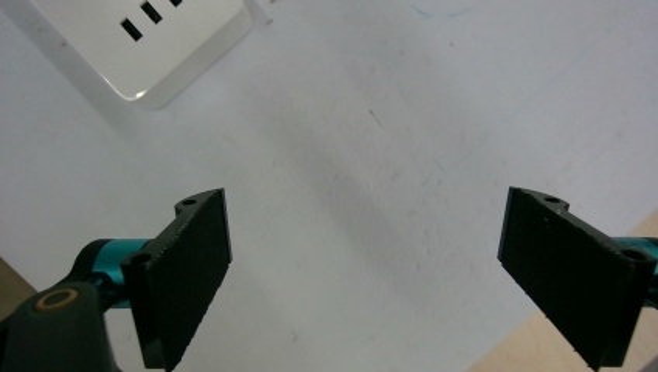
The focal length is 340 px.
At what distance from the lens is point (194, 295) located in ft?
0.261

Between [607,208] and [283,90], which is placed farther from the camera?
[607,208]

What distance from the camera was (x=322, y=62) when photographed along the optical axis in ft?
0.695

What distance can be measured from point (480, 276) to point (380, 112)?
0.435ft

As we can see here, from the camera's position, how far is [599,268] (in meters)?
0.068

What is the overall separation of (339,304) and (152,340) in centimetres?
17.5

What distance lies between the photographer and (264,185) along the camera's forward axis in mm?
216

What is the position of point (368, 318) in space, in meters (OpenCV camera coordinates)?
(0.027, 0.091, 0.230)

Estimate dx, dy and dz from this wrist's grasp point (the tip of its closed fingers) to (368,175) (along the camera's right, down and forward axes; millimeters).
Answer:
(17, -13, 108)

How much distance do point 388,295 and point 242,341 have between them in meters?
0.103

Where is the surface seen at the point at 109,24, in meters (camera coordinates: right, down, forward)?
(-0.114, -0.084, 0.175)

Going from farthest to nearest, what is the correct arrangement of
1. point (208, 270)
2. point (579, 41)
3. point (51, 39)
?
point (579, 41)
point (51, 39)
point (208, 270)

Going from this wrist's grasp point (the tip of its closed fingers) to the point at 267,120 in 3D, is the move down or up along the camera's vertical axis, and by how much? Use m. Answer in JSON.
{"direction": "up", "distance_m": 0.048}

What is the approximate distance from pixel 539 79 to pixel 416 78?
8.4 centimetres

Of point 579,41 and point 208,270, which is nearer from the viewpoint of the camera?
point 208,270

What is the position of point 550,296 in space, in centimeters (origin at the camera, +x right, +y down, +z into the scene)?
(5.4, 2.7, 8.2)

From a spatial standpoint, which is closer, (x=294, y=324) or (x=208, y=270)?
(x=208, y=270)

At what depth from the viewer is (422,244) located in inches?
8.96

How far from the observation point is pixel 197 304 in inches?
3.18

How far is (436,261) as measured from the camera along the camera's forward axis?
0.753 ft

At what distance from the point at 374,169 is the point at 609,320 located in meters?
0.161

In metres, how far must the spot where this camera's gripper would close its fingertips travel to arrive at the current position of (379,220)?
0.115

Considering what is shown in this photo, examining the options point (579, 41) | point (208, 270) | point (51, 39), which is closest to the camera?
point (208, 270)

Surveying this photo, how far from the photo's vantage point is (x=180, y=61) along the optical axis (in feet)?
0.587

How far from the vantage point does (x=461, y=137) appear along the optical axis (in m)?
0.223

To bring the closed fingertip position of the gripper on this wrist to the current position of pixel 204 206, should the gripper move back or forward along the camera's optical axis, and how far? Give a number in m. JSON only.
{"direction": "back", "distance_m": 0.025}

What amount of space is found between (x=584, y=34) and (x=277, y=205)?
0.232 metres
